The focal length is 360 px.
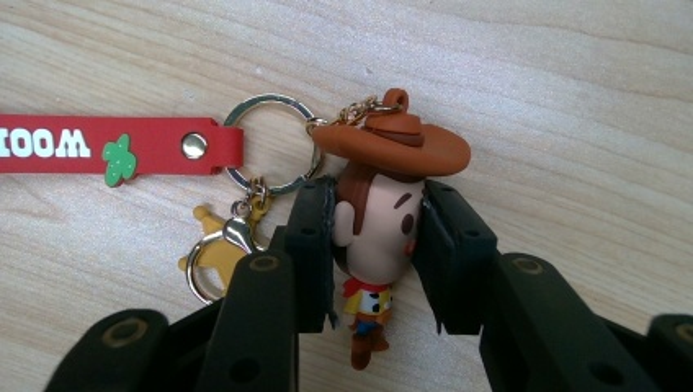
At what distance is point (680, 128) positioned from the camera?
0.113 m

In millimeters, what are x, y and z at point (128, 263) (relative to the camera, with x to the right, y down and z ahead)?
(-67, 21, 108)

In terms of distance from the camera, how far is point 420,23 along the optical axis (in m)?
0.106

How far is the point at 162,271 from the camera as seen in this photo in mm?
109

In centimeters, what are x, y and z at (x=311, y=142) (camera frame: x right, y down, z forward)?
(-1.0, -1.6, 10.8)

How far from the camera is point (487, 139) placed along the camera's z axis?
0.361 ft

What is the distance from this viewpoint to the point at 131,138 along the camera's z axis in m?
0.100

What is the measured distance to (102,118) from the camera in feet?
0.326

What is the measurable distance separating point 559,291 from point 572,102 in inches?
2.91

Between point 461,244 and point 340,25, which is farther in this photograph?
point 340,25

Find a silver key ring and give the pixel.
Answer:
[270, 142]

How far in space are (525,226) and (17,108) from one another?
15.8 cm

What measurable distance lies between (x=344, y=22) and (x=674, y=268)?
0.435 ft

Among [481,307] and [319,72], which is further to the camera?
[319,72]

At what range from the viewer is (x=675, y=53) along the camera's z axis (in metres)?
0.111

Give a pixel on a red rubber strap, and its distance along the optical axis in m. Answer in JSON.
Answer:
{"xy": [115, 146], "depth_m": 0.100}

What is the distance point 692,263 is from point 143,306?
17.7 cm

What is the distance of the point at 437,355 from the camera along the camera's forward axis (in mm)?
115

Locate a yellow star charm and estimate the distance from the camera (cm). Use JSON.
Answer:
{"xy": [213, 255], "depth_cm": 10.7}
